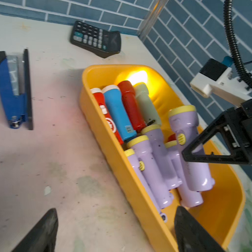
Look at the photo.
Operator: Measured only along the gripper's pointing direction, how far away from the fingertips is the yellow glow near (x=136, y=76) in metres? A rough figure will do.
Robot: 0.35 m
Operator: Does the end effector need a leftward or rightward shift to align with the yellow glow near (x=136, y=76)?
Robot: right
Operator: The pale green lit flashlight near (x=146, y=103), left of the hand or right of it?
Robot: right
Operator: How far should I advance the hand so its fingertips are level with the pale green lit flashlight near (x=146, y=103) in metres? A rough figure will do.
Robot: 0.29 m
